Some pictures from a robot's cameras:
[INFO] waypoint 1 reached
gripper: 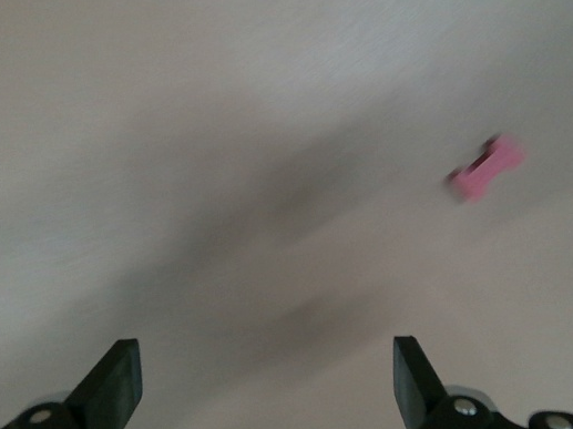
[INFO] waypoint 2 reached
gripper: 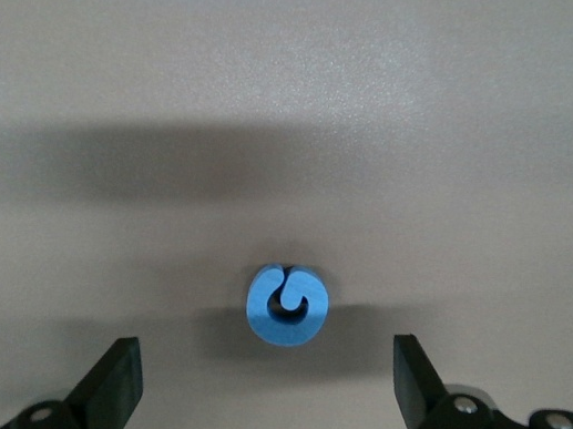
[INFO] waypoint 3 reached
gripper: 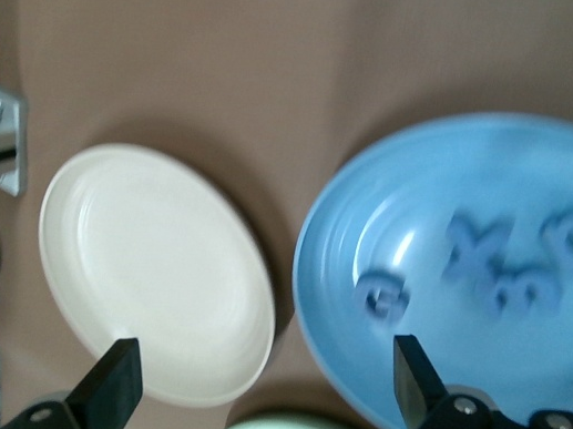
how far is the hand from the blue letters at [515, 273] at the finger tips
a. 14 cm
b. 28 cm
a. 14 cm

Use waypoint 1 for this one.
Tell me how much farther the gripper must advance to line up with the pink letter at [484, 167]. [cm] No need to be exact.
5 cm.

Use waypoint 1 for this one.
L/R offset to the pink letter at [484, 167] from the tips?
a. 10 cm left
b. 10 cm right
b. 10 cm right

